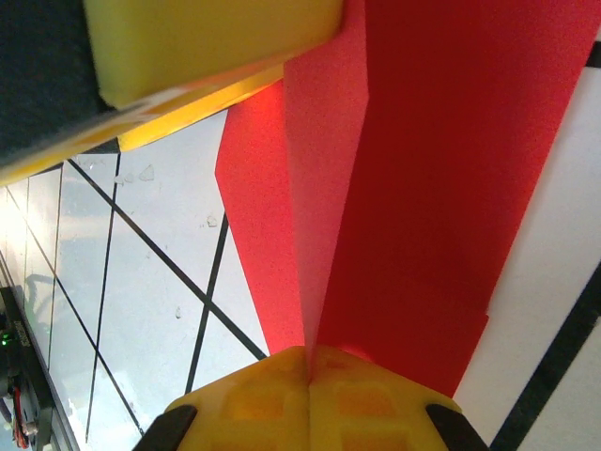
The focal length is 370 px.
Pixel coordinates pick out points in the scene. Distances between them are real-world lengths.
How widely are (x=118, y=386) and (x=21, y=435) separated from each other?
22.5 centimetres

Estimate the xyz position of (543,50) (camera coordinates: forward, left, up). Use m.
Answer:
(0.063, -0.042, 0.031)

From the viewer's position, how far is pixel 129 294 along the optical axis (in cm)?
19.4

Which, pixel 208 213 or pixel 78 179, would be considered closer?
pixel 208 213

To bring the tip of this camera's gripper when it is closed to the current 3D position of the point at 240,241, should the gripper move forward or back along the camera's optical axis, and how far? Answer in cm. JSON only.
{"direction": "forward", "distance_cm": 3.3}

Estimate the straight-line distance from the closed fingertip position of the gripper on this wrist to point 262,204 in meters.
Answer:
0.051

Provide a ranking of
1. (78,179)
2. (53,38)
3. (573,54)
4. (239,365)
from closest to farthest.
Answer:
(53,38), (573,54), (239,365), (78,179)

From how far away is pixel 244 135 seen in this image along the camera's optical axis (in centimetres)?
12.1

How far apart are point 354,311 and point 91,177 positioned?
0.655 feet

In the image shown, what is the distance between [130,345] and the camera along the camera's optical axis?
19.8 cm

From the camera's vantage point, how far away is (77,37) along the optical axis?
0.116 feet

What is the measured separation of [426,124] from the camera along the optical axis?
0.253ft

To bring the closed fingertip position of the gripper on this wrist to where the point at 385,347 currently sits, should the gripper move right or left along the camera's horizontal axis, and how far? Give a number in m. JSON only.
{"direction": "right", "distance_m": 0.018}

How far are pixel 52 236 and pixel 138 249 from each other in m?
0.165

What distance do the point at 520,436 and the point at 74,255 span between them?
0.273 metres

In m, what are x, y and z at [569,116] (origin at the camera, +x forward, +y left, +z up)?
(0.062, -0.046, 0.019)

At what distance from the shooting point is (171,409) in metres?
0.064

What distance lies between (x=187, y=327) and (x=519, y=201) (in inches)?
5.17

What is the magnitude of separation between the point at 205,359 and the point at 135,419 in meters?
0.089

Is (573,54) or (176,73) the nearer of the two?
(176,73)

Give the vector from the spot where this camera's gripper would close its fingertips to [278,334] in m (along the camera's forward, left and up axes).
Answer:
(0.023, 0.009, 0.002)

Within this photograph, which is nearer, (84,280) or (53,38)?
(53,38)

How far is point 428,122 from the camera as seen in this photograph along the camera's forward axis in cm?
7.7

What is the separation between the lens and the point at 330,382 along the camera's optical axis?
0.071 meters

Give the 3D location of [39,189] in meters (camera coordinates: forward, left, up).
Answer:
(0.315, 0.223, 0.034)

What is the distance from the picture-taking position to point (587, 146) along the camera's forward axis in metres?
0.061

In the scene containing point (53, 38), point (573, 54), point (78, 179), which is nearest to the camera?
point (53, 38)
